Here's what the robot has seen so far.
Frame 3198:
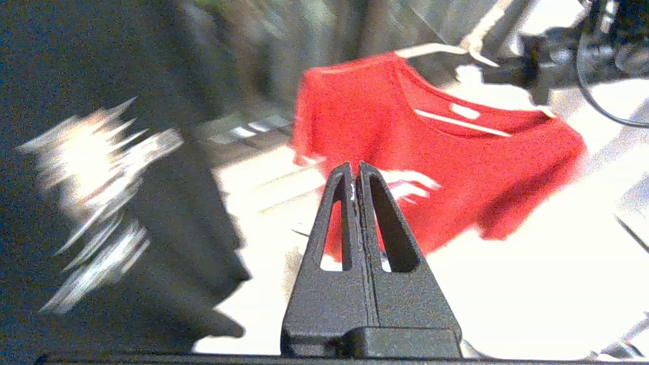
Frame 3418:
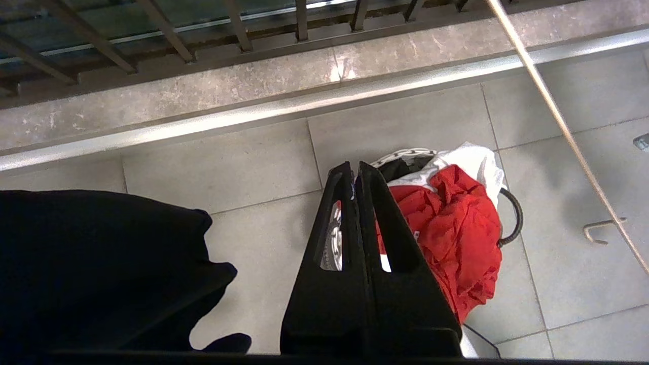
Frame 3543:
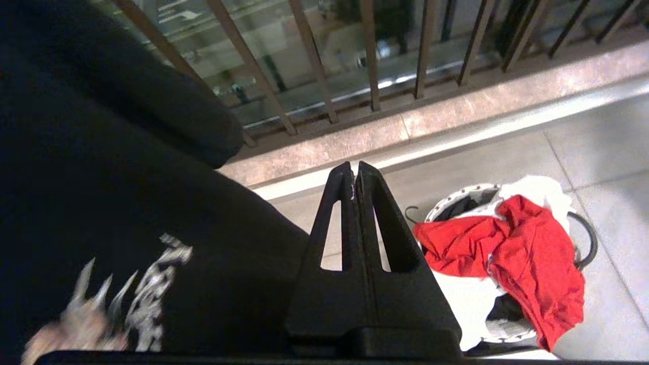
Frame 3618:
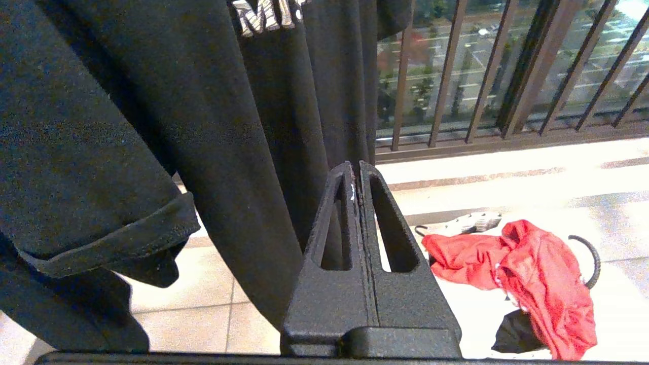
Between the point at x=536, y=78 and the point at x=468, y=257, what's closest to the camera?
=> point at x=468, y=257
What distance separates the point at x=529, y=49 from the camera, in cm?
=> 93.2
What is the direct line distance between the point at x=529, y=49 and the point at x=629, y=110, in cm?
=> 47.3
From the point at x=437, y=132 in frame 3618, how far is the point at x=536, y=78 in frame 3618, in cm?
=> 31.9
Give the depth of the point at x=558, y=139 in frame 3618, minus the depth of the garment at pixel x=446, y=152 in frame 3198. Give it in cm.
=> 57.0
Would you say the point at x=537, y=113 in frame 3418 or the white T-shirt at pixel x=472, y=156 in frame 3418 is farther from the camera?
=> point at x=537, y=113 in frame 3418
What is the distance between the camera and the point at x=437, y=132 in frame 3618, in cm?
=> 110.4
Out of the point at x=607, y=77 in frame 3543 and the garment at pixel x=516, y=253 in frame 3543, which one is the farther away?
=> point at x=607, y=77 in frame 3543
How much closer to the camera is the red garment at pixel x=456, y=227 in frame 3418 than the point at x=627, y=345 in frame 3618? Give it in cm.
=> 32.5
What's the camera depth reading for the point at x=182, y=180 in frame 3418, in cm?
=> 104.7
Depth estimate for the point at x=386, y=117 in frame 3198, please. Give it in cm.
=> 56.6
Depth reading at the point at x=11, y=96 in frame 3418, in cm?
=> 72.3
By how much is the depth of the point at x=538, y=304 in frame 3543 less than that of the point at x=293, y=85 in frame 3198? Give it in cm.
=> 37.9
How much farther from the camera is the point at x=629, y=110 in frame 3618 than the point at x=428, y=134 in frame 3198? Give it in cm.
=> 52.3
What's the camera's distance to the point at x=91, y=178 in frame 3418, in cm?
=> 103.0
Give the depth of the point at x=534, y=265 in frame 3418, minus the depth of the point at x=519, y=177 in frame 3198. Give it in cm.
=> 52.8
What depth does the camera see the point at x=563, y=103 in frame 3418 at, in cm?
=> 113.6
